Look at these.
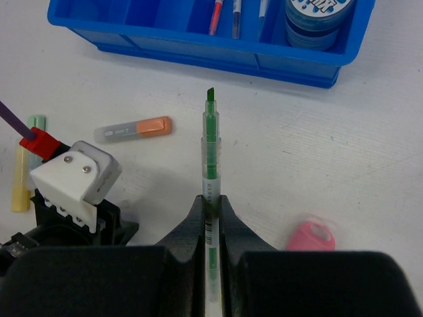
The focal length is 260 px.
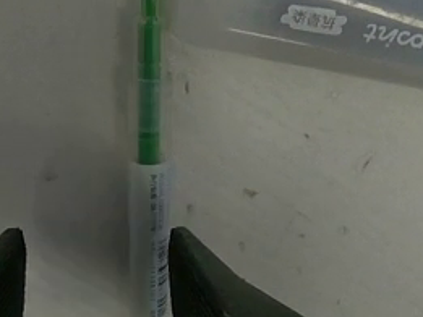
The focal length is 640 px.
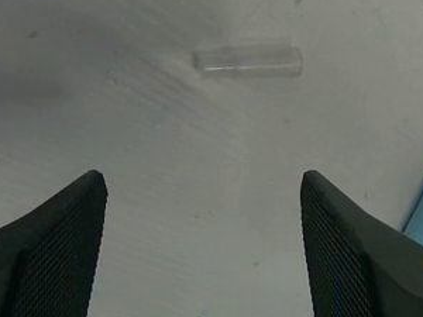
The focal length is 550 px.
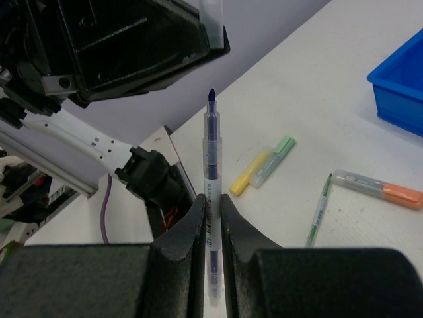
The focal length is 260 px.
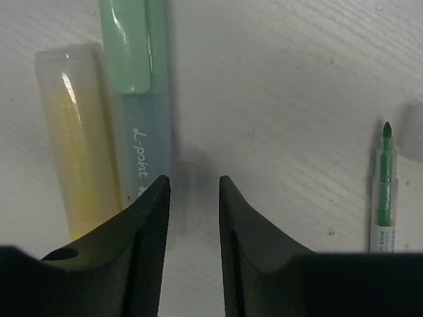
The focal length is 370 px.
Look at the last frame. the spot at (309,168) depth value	6.3 inches
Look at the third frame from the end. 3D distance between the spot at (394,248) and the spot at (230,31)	3.9 inches
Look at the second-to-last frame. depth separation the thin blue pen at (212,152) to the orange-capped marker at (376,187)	8.7 inches
